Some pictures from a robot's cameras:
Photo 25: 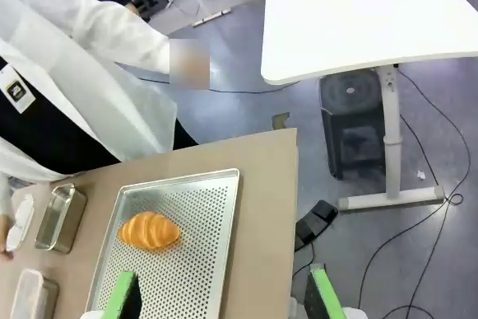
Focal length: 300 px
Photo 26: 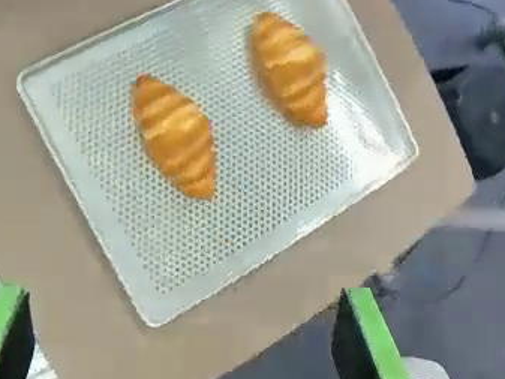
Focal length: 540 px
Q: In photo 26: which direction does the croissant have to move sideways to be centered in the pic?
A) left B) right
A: B)
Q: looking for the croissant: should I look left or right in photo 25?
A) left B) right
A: A)
